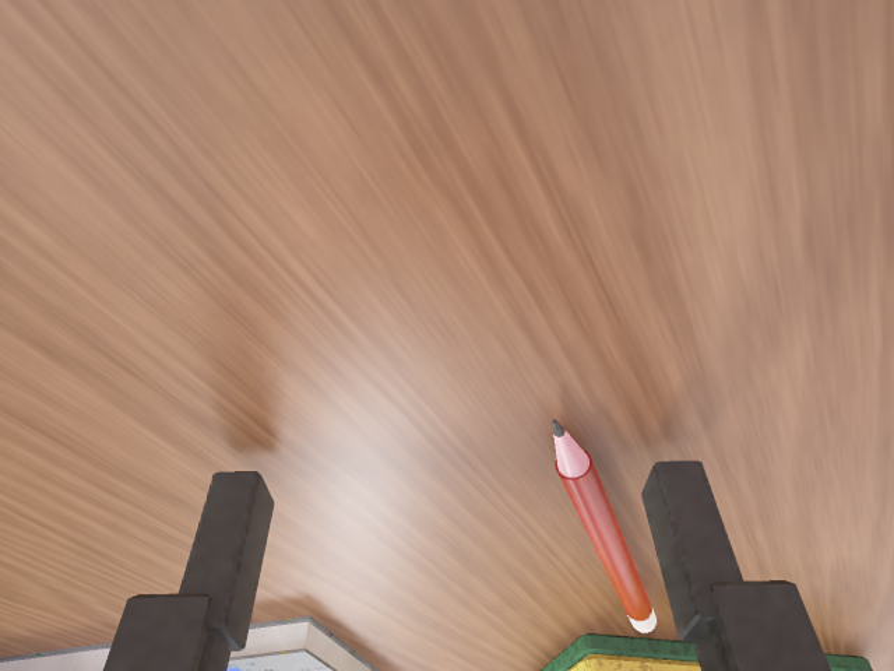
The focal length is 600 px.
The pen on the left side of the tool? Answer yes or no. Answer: no
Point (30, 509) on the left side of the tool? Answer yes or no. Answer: yes
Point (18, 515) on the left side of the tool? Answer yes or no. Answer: yes
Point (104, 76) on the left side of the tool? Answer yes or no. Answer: yes
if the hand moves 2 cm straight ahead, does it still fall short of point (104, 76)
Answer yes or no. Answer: no
